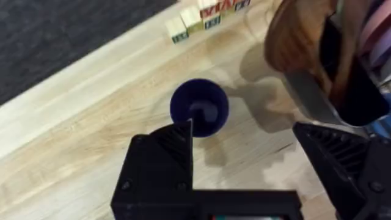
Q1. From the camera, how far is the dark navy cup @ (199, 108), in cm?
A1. 35.4cm

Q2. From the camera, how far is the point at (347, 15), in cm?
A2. 20.6cm

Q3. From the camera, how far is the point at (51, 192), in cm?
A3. 39.5cm

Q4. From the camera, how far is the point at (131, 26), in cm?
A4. 132.5cm

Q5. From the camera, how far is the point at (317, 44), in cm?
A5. 20.8cm

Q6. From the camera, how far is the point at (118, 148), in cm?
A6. 39.1cm

